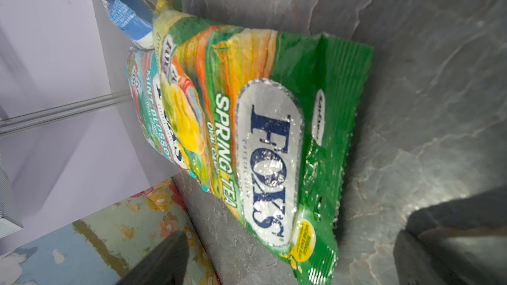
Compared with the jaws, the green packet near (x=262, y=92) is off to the left.
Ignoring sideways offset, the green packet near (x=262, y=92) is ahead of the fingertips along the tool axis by 3.3 centimetres.
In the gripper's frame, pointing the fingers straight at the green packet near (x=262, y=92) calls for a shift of 1.2 centimetres left and 4.8 centimetres up.
